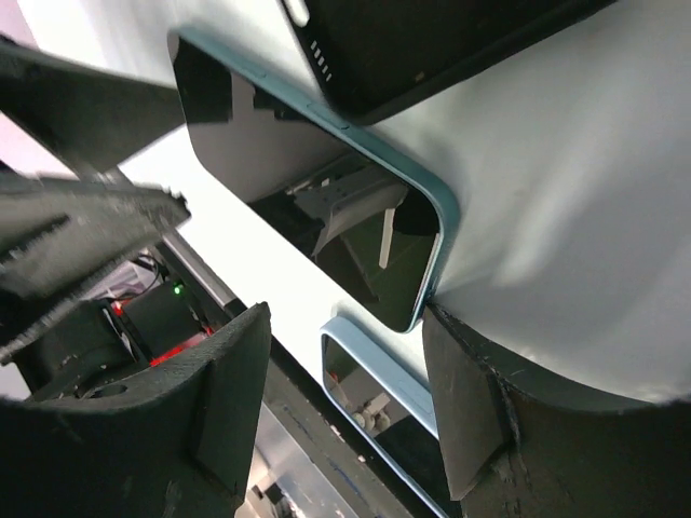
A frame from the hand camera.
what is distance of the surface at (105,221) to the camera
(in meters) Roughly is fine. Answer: I'd say 0.14 meters.
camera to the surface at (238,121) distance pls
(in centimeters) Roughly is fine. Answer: I'd estimate 17 centimeters.
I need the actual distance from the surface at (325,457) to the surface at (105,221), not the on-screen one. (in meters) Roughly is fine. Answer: Just about 0.30 meters.
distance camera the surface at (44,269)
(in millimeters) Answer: 142 millimeters from the camera.
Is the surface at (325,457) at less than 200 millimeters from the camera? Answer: No.
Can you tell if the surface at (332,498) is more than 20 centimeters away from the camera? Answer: Yes.
